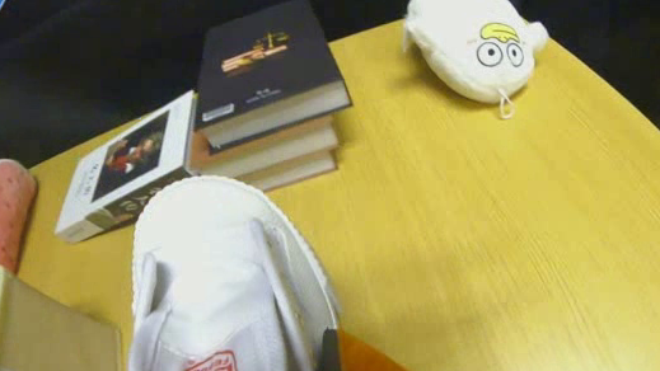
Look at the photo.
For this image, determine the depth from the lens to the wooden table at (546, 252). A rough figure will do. about 34 centimetres
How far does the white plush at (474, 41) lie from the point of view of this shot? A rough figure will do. about 42 centimetres
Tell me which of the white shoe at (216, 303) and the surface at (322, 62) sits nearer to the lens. the white shoe at (216, 303)
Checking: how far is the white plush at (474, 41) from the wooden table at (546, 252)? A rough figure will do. about 27 centimetres
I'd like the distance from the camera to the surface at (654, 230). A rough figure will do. about 30 centimetres
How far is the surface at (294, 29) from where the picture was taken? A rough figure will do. about 52 centimetres
